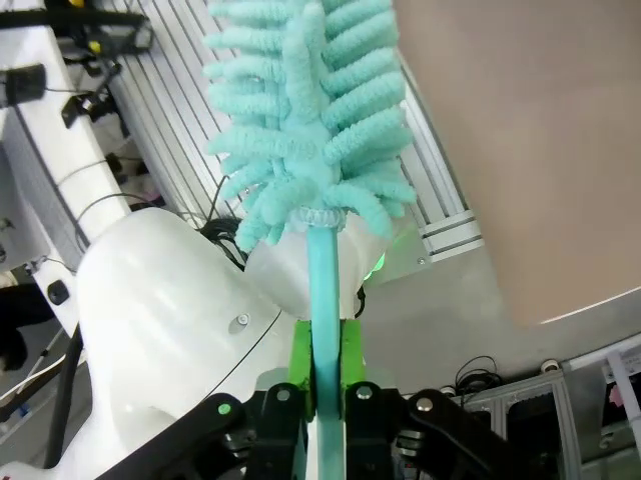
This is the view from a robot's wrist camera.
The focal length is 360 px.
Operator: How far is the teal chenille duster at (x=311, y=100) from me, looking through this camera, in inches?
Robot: 3.9
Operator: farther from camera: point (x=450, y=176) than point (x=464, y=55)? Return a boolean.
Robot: true
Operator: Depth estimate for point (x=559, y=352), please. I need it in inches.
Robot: 48.0
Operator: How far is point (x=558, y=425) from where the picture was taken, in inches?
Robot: 41.5
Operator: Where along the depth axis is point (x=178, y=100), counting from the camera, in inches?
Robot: 22.1
